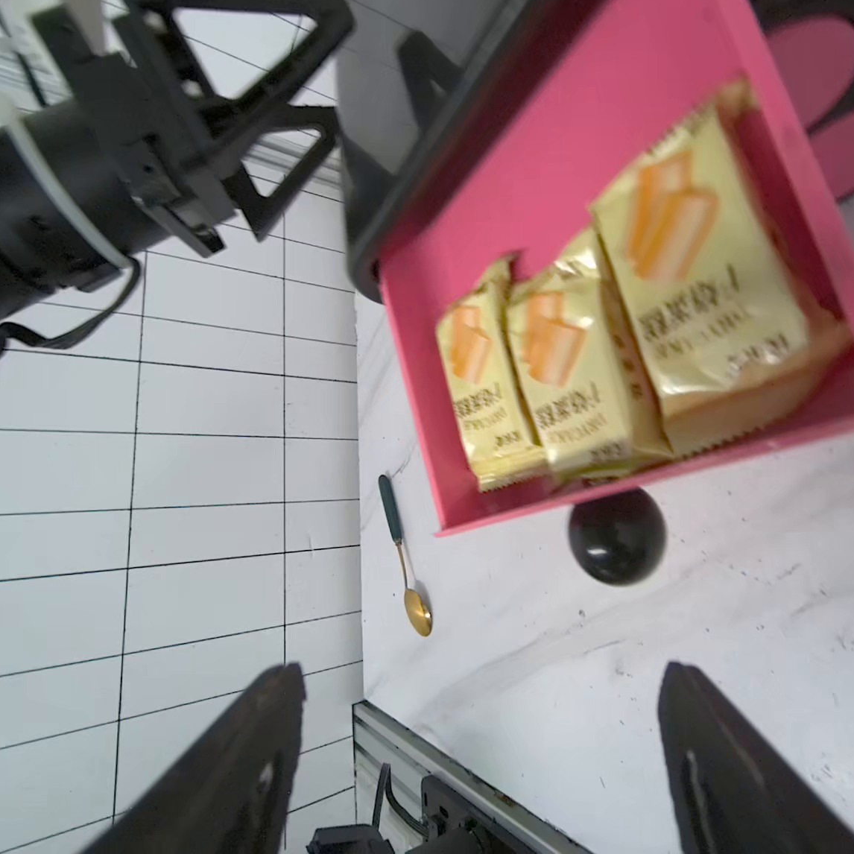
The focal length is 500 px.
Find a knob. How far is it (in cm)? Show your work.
Location: (616, 537)
Endpoints: (572, 553), (666, 527)
Apparent size = √((666 − 572)² + (553 − 527)²) = 98 px
Real size ≈ 3.0 cm
Depth = focal length × real size / apparent size = 500 × 3.0 / 98 = 15.3 cm
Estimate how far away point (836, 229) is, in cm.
10.0
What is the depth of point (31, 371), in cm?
53.5
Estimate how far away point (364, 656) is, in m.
0.655
